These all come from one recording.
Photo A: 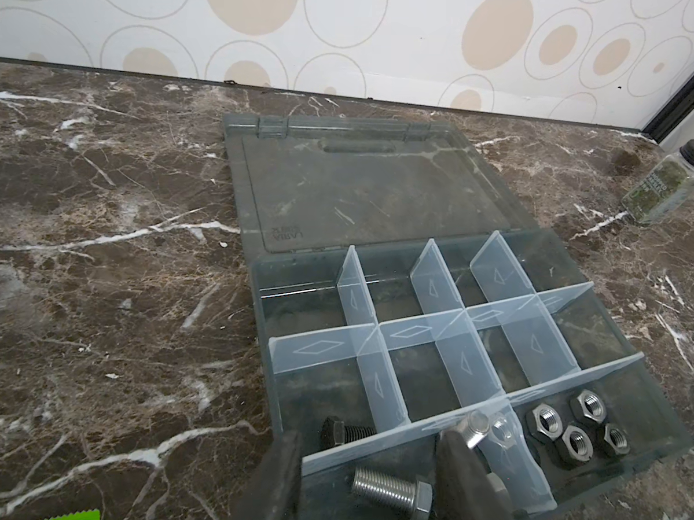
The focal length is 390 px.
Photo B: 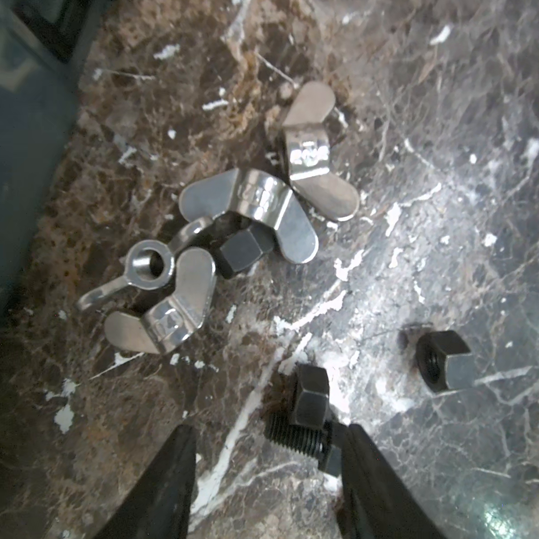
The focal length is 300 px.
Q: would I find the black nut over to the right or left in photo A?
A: right
